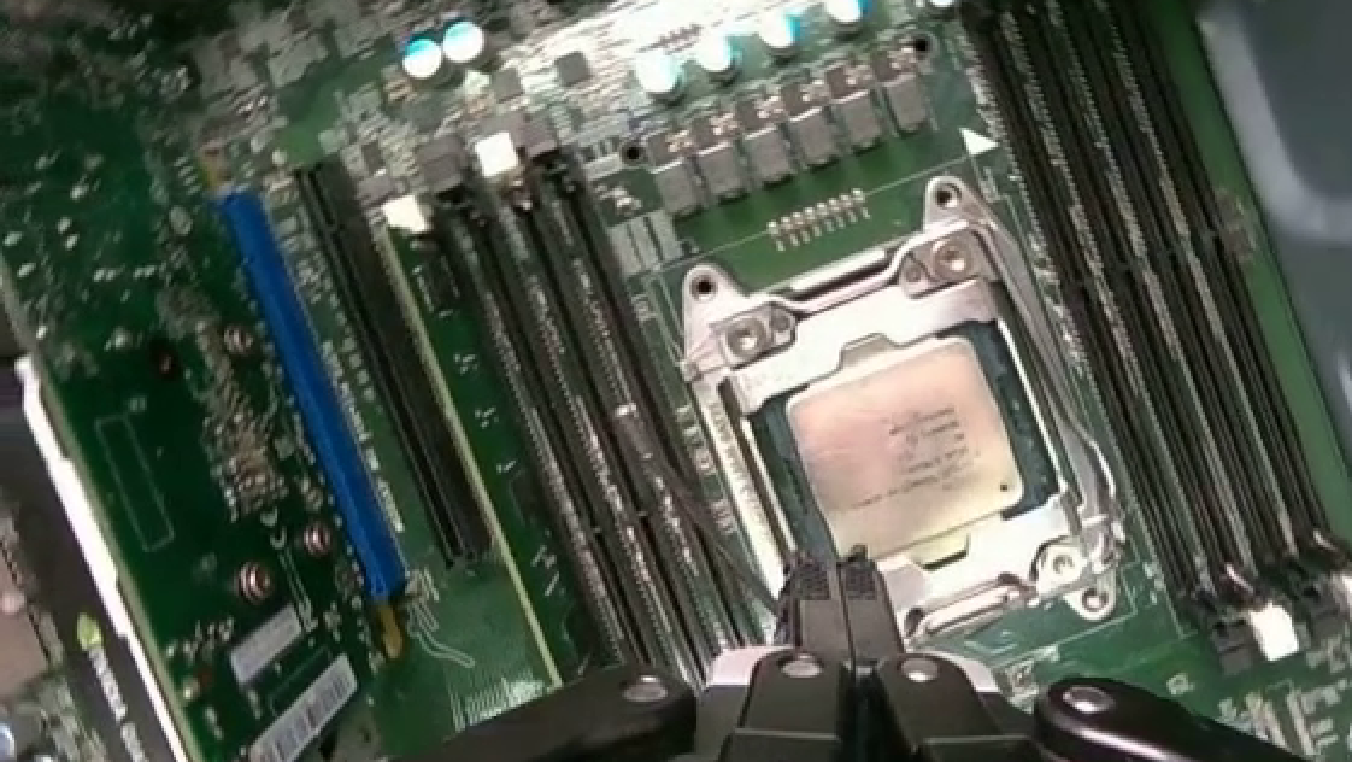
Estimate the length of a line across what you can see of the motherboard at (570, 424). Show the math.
Physical span ≈ 21.8 cm
Opposite edges: (119, 580), (1249, 190)
Span in the image = √((1249 − 119)² + (580 − 190)²) = 1195 px
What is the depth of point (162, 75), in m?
0.191
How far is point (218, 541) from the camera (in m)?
0.156
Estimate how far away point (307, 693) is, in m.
0.164
